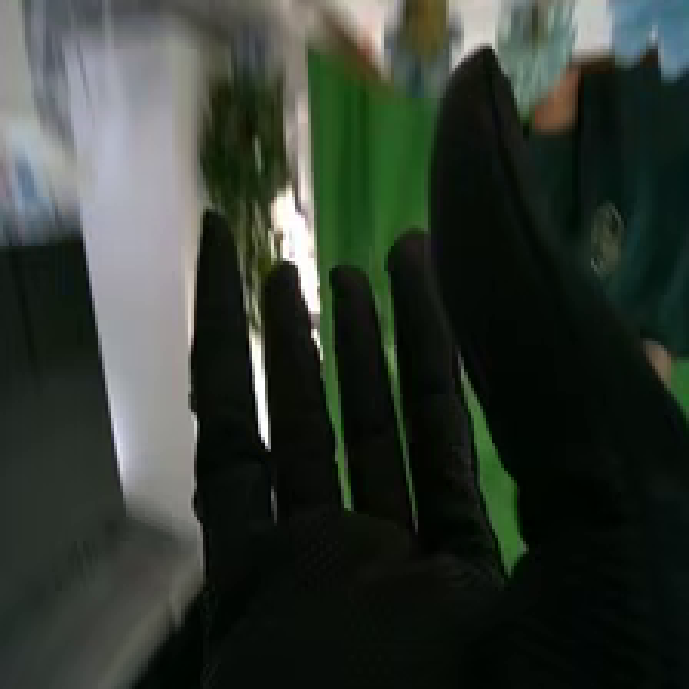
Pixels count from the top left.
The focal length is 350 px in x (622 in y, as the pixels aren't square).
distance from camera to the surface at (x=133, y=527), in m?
3.291 m.
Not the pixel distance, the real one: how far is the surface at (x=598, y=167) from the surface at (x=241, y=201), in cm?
263.8 cm.
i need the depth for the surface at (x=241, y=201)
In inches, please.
112.9 in.
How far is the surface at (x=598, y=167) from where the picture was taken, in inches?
25.7 in.
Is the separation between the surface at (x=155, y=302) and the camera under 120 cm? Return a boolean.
False
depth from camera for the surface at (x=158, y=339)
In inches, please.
114.3 in.
